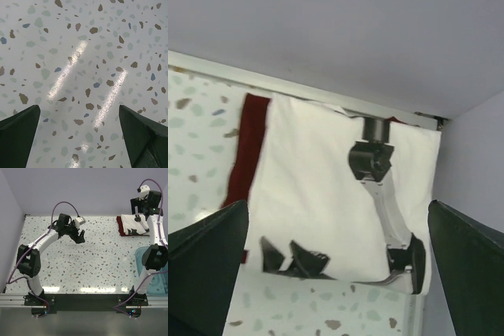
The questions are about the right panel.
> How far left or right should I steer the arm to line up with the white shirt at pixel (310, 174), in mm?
35 to the left
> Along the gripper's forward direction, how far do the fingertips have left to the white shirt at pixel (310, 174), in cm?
15.7
